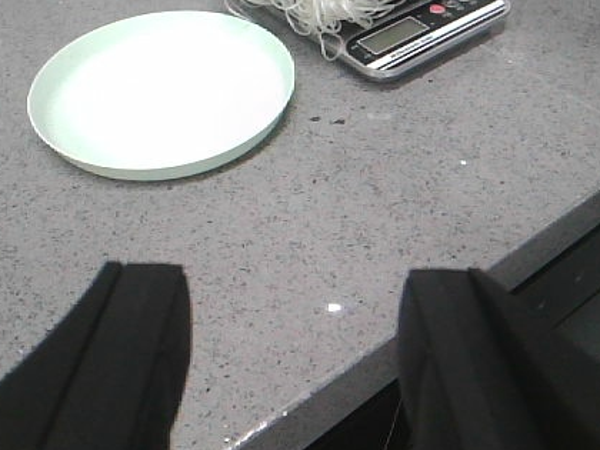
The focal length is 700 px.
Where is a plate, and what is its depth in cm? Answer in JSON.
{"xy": [153, 96], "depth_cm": 49.9}
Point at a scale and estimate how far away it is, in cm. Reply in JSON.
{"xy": [449, 9], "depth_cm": 54.2}
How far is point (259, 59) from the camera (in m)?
0.52
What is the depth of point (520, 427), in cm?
8.2
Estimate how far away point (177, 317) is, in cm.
10.4
